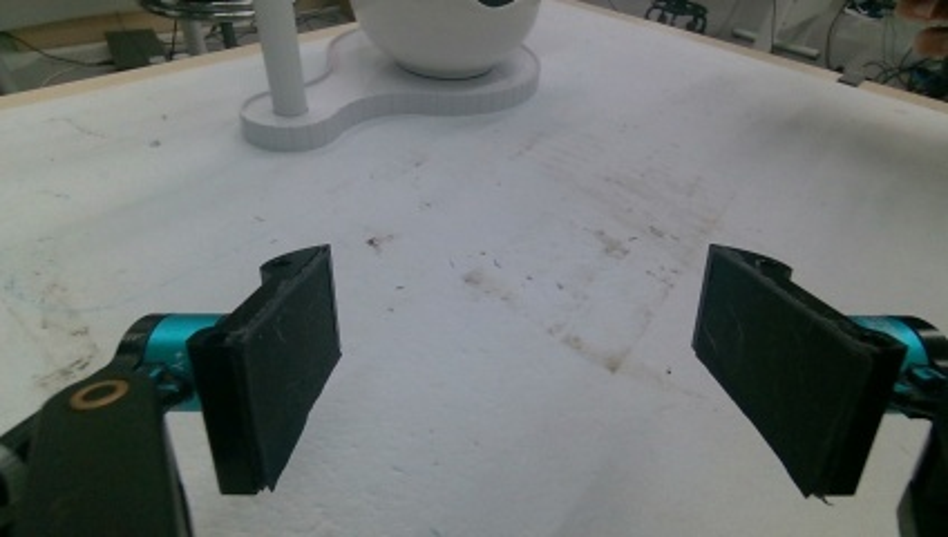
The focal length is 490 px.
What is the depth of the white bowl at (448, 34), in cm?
33.3
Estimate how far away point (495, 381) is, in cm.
17.5
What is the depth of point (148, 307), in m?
0.186
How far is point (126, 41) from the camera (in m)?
1.914
